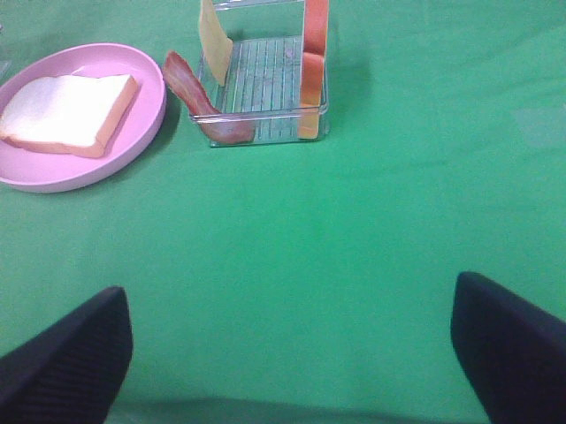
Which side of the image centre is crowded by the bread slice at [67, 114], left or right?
Left.
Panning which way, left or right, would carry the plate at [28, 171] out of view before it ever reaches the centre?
Right.
